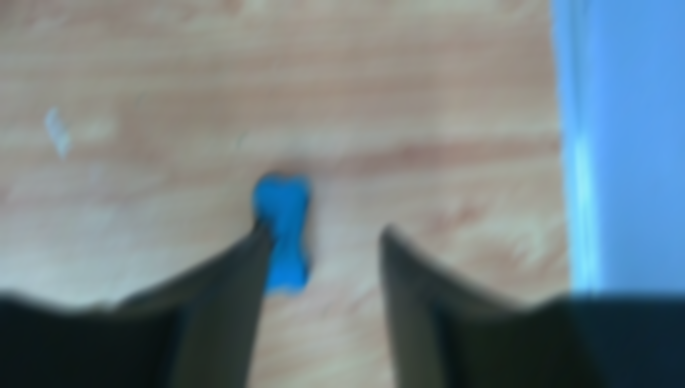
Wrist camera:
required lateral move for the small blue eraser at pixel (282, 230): left
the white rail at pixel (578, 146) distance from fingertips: 31.0 cm
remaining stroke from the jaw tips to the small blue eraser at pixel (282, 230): 4.4 cm
